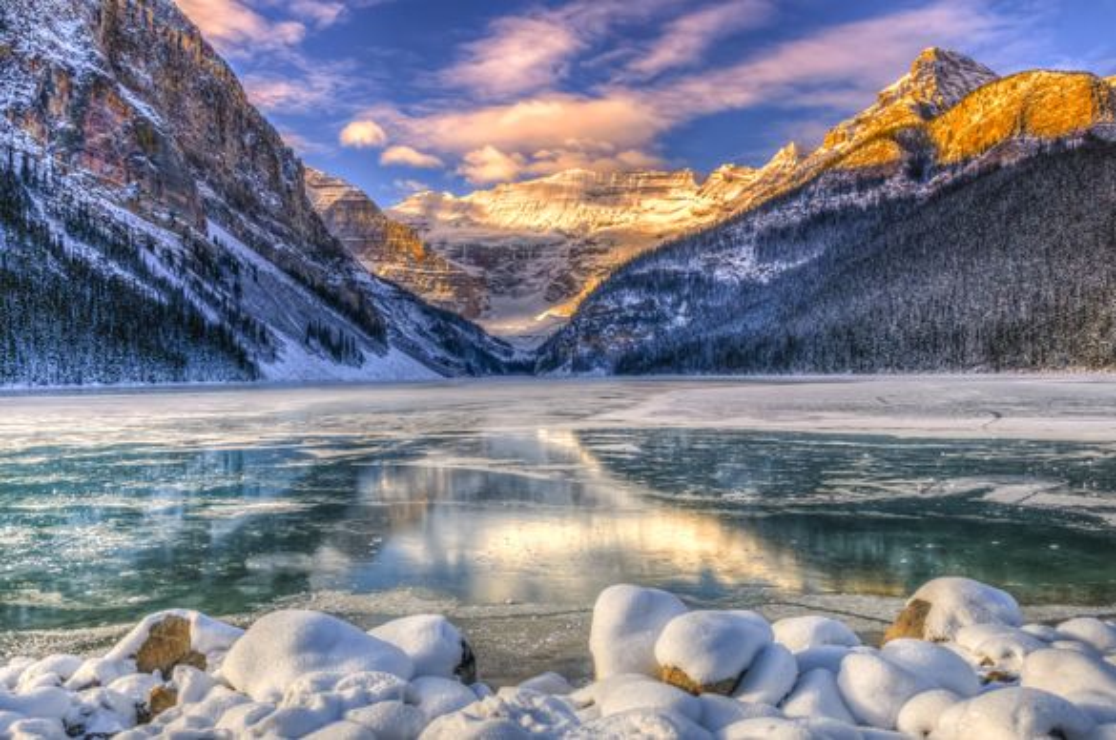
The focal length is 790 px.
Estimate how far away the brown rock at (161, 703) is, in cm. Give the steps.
Endpoints: (158, 685), (158, 715)
Actual size ~ 21.8 cm
Size in the image = 715 - 685 = 30 px
Distance from the camera = focal length * actual size / size in the image = 790 * 21.8 / 30 = 574.1 cm
